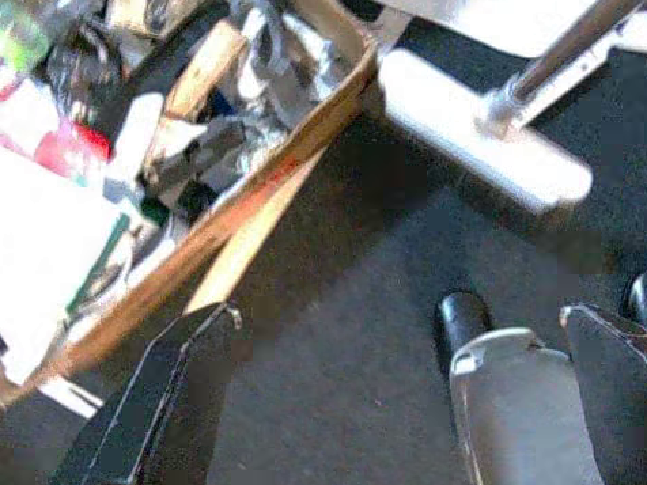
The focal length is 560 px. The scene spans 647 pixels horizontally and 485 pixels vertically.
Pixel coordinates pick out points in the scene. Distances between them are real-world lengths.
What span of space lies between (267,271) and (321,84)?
0.22m

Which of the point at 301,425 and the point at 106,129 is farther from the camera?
the point at 301,425

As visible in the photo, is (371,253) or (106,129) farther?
(371,253)

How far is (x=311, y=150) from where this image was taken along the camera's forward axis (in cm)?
59.8

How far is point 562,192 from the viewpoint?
0.47 metres

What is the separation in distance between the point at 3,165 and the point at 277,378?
35.9cm

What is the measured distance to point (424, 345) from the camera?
0.63 metres

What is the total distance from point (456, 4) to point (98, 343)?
532 millimetres

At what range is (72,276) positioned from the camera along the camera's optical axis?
1.721 ft

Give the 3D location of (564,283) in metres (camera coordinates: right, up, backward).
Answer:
(0.279, -0.047, -0.619)

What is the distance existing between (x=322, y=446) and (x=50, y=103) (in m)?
0.46

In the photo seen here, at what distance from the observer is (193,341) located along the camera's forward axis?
0.09 meters

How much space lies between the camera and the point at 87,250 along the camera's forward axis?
527 mm

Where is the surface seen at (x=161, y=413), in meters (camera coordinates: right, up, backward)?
(-0.021, -0.022, -0.074)

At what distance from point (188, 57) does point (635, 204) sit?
51.2cm

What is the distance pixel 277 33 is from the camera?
559mm

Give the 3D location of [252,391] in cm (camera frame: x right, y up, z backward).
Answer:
(-8.3, -17.5, -65.7)

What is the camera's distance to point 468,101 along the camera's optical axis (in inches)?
18.96

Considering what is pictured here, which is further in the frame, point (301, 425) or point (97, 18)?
point (301, 425)

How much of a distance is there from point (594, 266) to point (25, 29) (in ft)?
2.08

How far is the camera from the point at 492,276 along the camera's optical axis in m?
0.63
